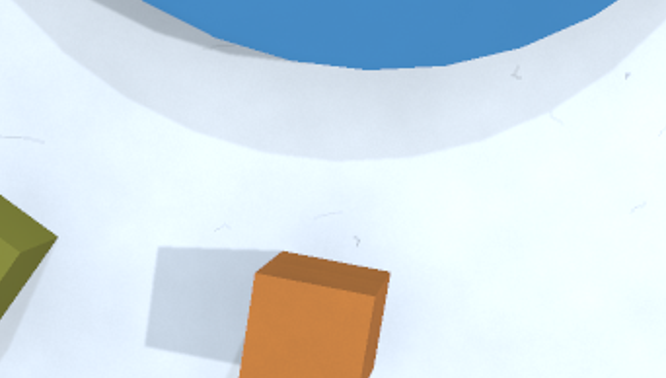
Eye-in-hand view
How far into the scene is the block at pixel [314, 326], counting from the camera in millimetres? -> 334 mm.
How far into the scene is the surface at [63, 310], counting from the camera in millimetres? -> 386 mm.
How far into the scene is the surface at [152, 326], counting from the camera in millimetres? -> 381 mm.
How far into the scene is the surface at [298, 316], counting from the camera in millimetres? -> 334 mm.
How far into the scene is the surface at [577, 228], counting from the camera in millimetres? -> 351 mm.
